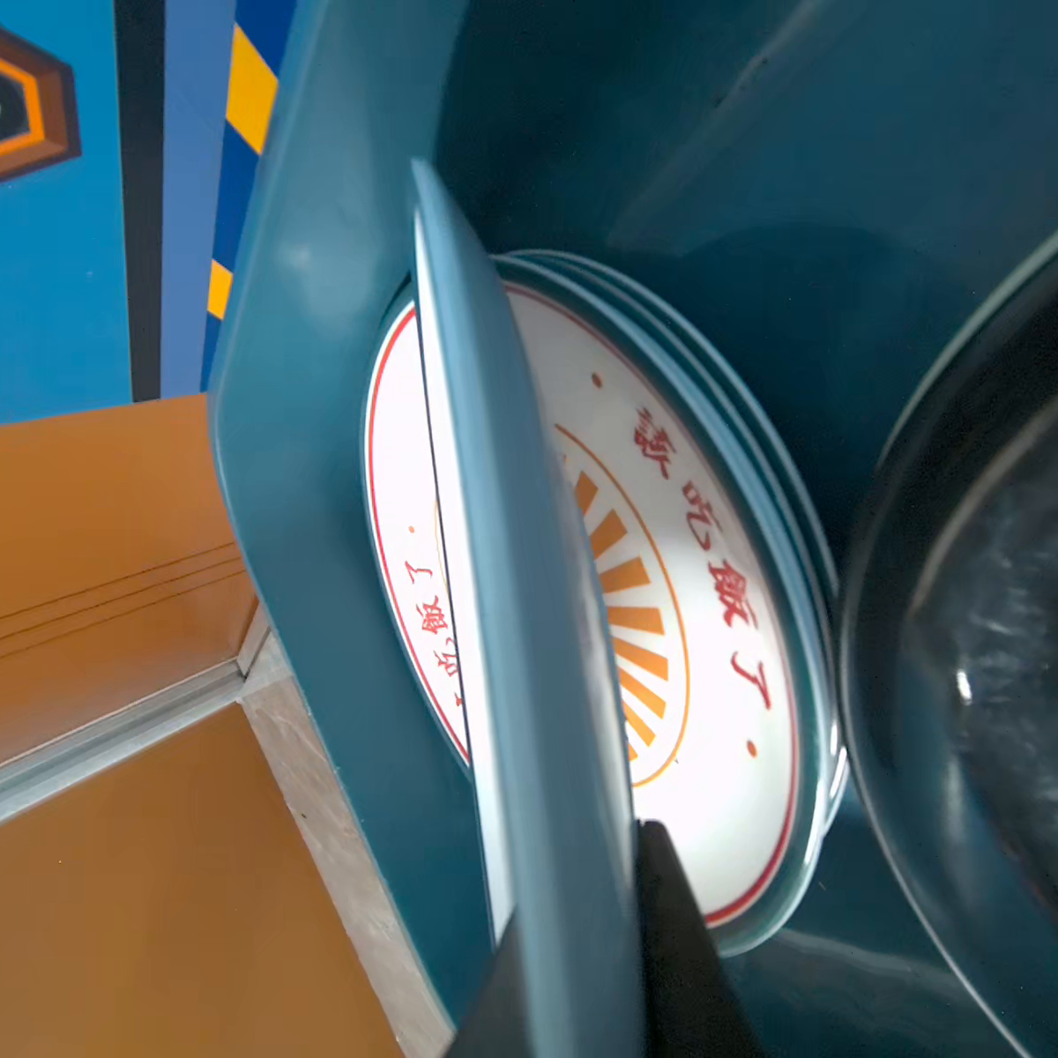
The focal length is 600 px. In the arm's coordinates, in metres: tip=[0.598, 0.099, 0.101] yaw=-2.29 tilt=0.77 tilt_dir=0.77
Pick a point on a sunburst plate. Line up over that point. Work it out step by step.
Sunburst plate: pixel (700, 594)
Where the gripper would land: (745, 701)
Error right in the picture ≈ -0.015 m
Error up in the picture ≈ 0.017 m
Picture right, in the arm's axes = (cos(yaw), sin(yaw)) = (cos(-2.29), sin(-2.29)) = (-0.659, -0.752)
Picture up, in the arm's axes = (-sin(yaw), cos(yaw)) = (0.752, -0.659)
Move = error right × picture right + error up × picture up = -0.015 × (-0.659, -0.752) + 0.017 × (0.752, -0.659) = (0.023, 0.000) m
New position = tip + move = (0.598, 0.099) + (0.023, 0.000) = (0.621, 0.099) m
Distance to move = √(0.023² + 0.000²) = 0.023 m
Lined up before moving (within 0.02 m)? 0.023 ≥ 0.02, so no
